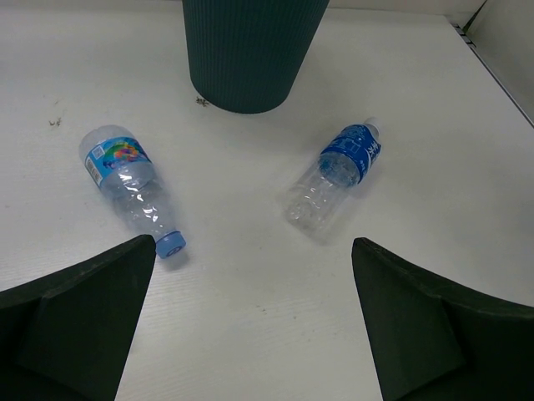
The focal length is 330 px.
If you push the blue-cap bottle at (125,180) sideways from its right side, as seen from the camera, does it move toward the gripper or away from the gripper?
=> away from the gripper
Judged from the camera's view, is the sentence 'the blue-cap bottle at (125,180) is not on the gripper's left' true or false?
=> false
